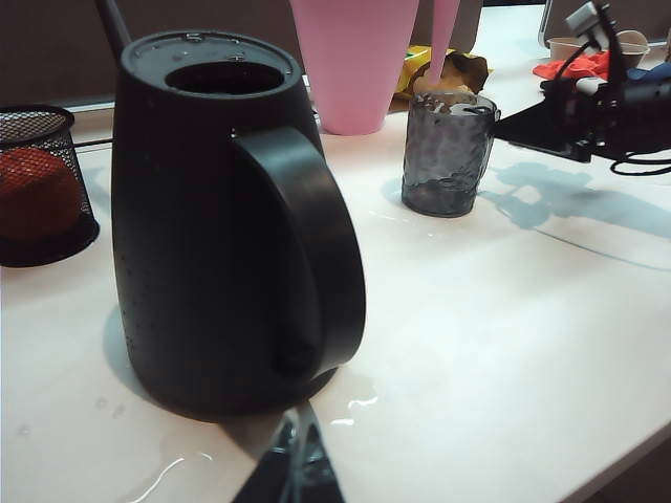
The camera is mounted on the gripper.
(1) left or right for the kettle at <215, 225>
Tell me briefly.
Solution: Left, I think.
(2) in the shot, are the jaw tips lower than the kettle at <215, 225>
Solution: Yes.
